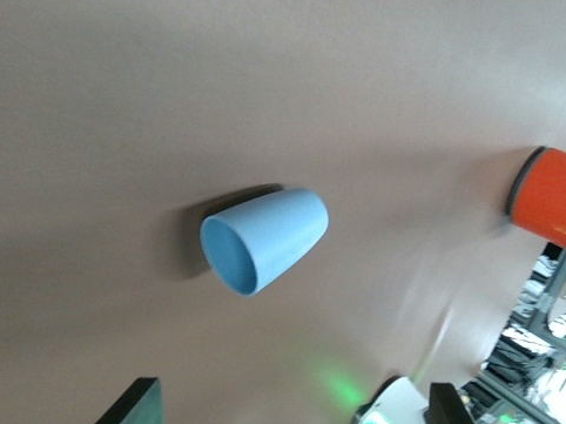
Can you tell whether the cup @ x=256, y=239 is broader than 200mm? Yes or no?
no

How long is the cup @ x=256, y=239, measured along its longest visible side in mm?
about 125mm

How far into the scene is the cup @ x=256, y=239, counting from the camera in mm?
about 380mm

